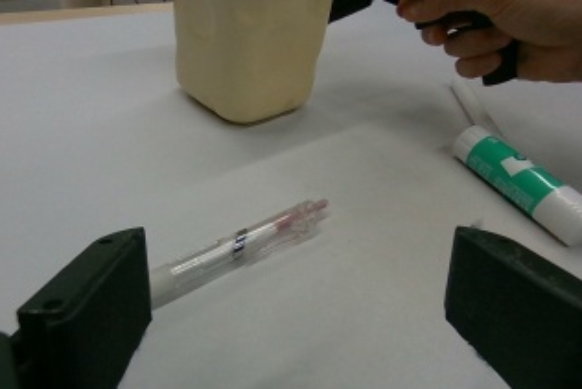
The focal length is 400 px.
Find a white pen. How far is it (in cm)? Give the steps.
Location: (284, 229)
Edge pixels: (231, 236), (244, 263)
Size in the image = sqrt((244 - 231)^2 + (263 - 236)^2) = 30 px
Actual size: about 1.5 cm
Distance = focal length * actual size / size in the image = 400 * 1.5 / 30 = 20.0 cm
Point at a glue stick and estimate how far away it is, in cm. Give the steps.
Location: (571, 216)
Edge pixels: (515, 203), (539, 168)
Size in the image = sqrt((539 - 515)^2 + (203 - 168)^2) = 42 px
Actual size: about 2.5 cm
Distance = focal length * actual size / size in the image = 400 * 2.5 / 42 = 23.8 cm
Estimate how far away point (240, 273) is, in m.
0.18
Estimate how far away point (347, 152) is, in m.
0.28
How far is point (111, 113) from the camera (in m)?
0.27
